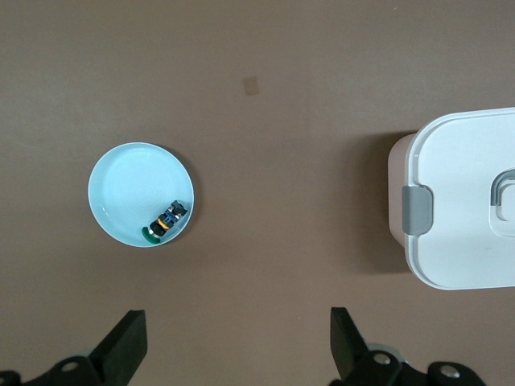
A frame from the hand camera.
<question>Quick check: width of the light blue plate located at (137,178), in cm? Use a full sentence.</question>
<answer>The light blue plate located at (137,178) is approximately 18.8 centimeters in width.</answer>
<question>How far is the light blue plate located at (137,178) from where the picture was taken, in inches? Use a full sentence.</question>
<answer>The camera is separated from the light blue plate located at (137,178) by 21.8 inches.</answer>
